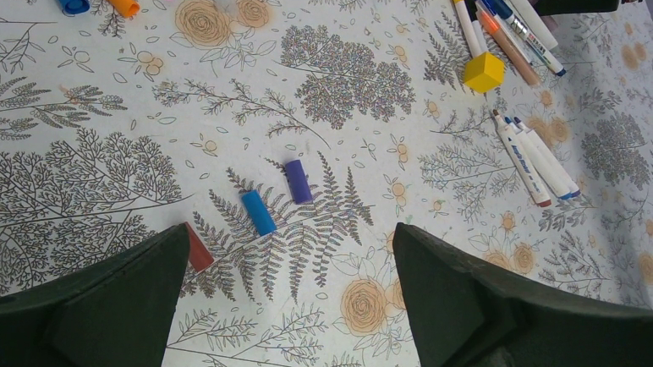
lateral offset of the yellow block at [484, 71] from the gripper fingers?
Right: 18.0 cm.

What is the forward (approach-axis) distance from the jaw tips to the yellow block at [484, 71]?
22.3 cm.

